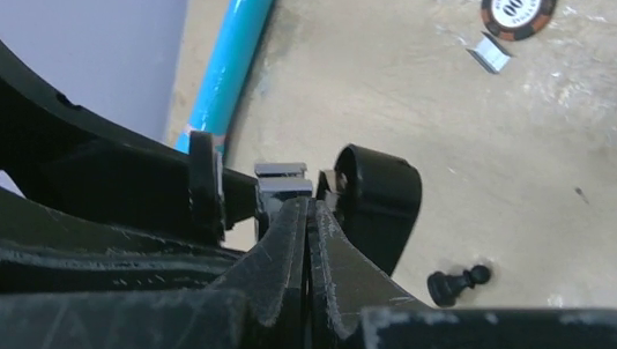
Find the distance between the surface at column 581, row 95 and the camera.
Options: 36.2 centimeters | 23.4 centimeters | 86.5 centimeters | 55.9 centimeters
23.4 centimeters
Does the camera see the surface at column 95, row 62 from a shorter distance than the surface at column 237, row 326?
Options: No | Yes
No
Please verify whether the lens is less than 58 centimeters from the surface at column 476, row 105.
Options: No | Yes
Yes
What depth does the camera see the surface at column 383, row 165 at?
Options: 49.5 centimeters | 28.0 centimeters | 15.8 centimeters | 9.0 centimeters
15.8 centimeters
